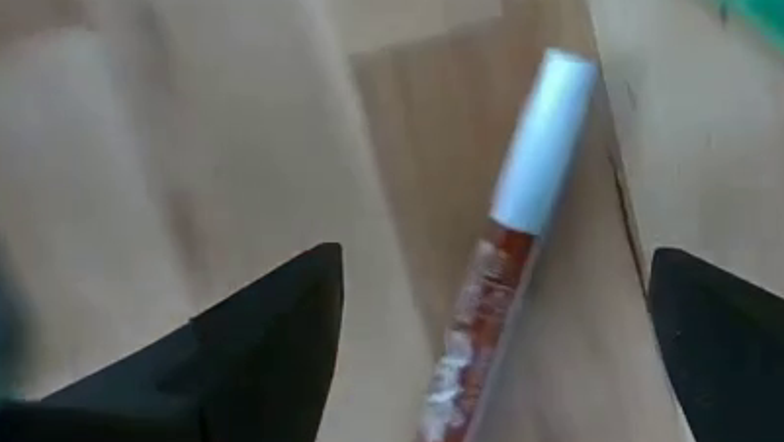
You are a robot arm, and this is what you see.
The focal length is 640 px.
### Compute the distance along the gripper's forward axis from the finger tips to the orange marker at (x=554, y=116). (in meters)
0.010 meters.

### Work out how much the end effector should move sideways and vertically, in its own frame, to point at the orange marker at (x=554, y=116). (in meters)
0.007 meters to the right and 0.027 meters up.

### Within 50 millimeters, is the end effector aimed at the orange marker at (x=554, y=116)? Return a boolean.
True

